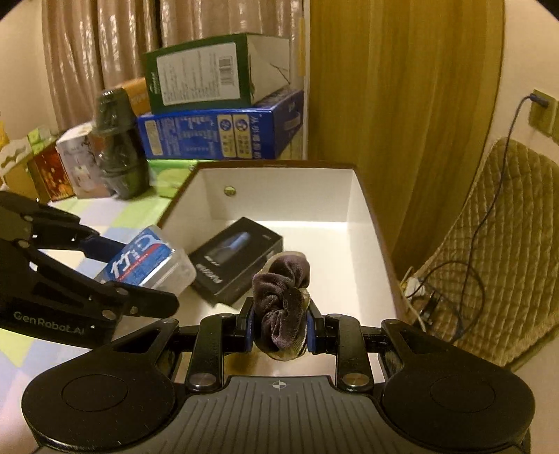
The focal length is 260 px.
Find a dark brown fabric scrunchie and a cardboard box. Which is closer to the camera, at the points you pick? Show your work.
Dark brown fabric scrunchie: pixel (280, 293), depth ≈ 12.9 cm
Cardboard box: pixel (230, 71), depth ≈ 33.1 cm
Comparison: 12.9 < 33.1
Closer to the camera: dark brown fabric scrunchie
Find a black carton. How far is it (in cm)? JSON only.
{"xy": [226, 264], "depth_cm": 32.7}
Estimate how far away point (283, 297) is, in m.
0.126
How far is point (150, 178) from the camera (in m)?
0.504
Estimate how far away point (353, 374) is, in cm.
6.0
